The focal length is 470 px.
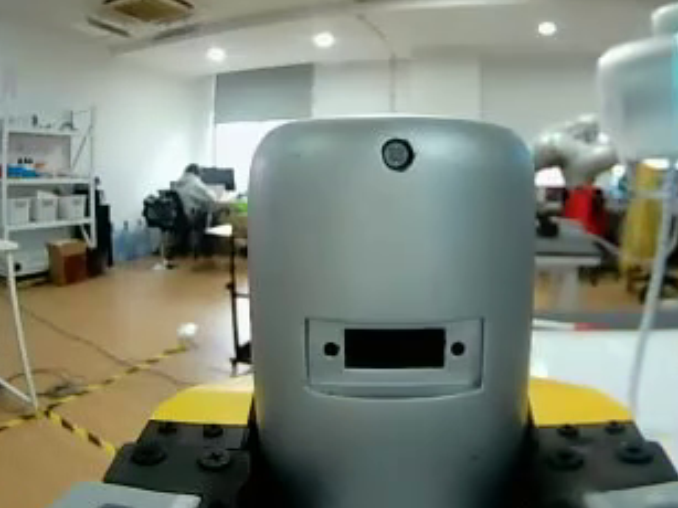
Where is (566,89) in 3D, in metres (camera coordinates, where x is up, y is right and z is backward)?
(1.717, 2.419, -4.345)

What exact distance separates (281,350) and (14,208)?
4623mm

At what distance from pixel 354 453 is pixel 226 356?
2.675 metres

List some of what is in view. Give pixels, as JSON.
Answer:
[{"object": "probe", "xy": [394, 385]}]

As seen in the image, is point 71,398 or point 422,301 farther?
point 71,398

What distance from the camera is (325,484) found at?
0.076 meters

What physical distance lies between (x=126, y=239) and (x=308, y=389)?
5.512m

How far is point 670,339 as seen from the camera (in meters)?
0.561

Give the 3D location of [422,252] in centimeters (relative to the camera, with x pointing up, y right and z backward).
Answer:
(0.0, 1.2, -6.9)

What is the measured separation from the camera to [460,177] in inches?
2.69

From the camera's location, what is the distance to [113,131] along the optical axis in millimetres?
4757

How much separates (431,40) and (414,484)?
5036 millimetres

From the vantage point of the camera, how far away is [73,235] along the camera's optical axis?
436.2 centimetres

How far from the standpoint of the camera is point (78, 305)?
3.323 metres

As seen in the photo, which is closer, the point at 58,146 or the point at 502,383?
the point at 502,383

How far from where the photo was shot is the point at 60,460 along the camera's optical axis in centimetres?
139.8

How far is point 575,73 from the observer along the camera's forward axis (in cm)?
428.5

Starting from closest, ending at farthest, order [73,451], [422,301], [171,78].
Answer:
[422,301], [73,451], [171,78]
